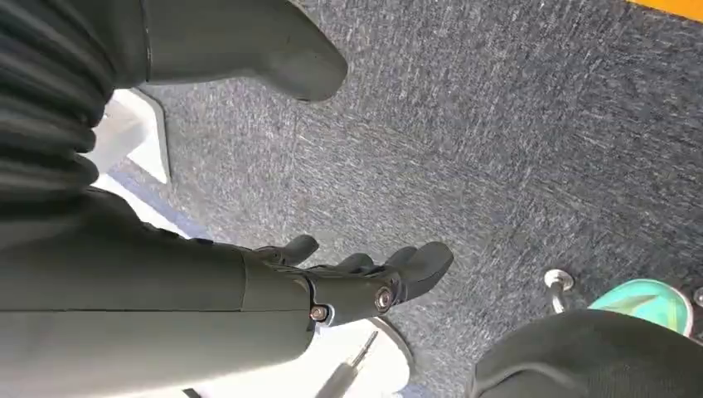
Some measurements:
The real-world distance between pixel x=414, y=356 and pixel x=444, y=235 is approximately 40.3 cm.
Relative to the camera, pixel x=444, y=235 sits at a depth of 68.9 cm.
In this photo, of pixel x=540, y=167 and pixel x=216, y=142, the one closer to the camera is pixel x=540, y=167.
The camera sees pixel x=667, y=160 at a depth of 45.3 cm.
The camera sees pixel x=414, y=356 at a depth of 91.6 cm.
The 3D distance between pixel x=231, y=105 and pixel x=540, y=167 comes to 65.4 cm.
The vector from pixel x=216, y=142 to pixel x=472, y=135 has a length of 64.5 cm.
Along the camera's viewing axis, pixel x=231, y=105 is 82.6 cm out.
